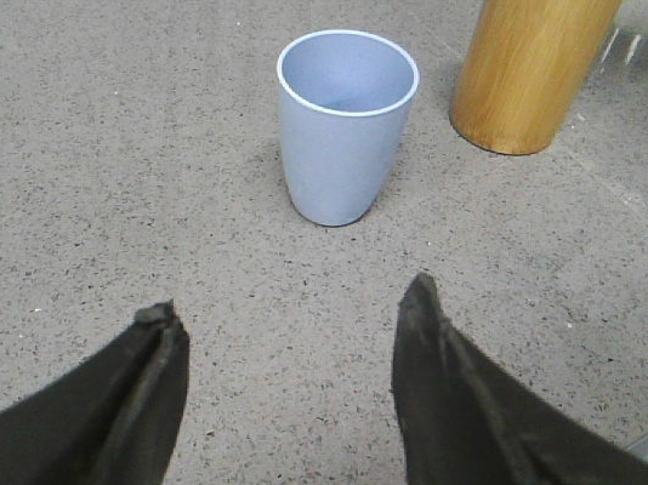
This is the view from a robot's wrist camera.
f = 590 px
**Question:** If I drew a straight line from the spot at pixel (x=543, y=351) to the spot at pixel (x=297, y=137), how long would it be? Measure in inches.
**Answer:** 7.2

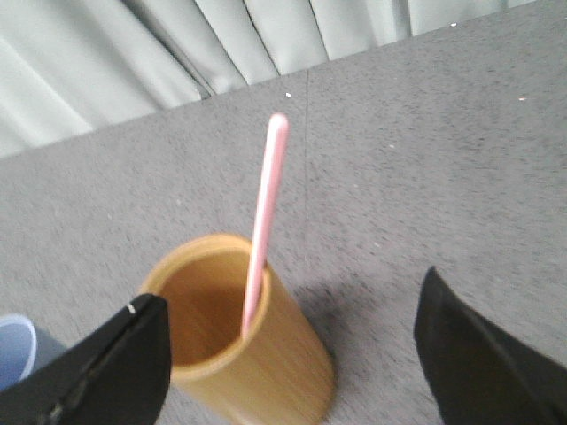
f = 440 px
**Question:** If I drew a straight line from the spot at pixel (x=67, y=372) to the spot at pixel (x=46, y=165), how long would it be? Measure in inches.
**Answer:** 27.1

